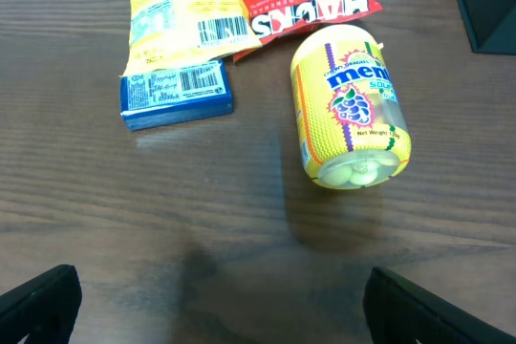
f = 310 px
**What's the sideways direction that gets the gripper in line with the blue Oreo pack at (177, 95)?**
left

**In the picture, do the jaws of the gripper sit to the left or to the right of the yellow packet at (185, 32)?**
right

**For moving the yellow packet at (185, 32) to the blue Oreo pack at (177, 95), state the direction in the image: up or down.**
down

